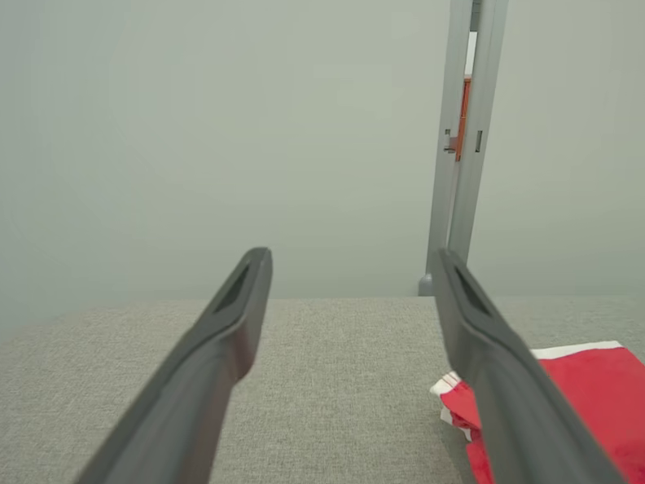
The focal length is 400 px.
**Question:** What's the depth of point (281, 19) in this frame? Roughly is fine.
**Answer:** 0.57 m

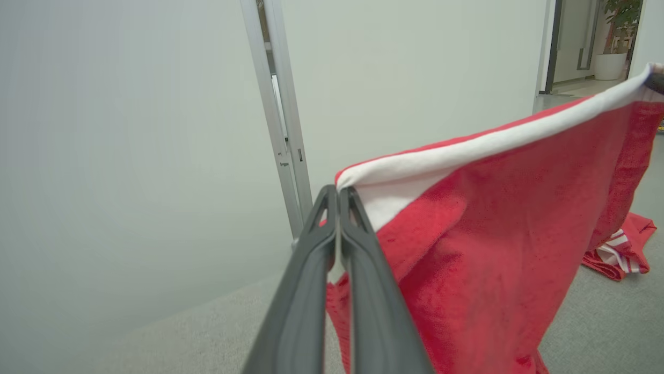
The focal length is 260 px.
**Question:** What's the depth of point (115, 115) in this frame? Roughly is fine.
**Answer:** 0.50 m

